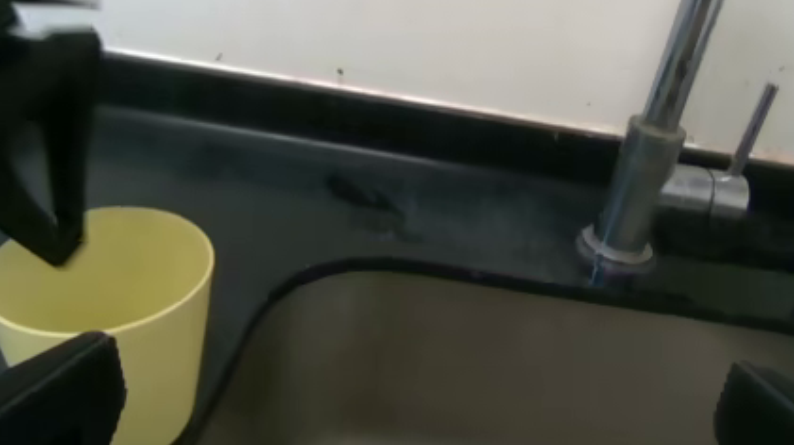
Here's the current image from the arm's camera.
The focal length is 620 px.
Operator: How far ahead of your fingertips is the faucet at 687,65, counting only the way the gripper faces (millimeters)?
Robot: 289 mm.
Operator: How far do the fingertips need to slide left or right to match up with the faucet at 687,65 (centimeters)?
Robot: Right: 15.6 cm.
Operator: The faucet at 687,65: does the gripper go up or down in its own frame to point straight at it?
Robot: Down.
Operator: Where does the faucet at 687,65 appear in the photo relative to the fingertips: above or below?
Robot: Above.
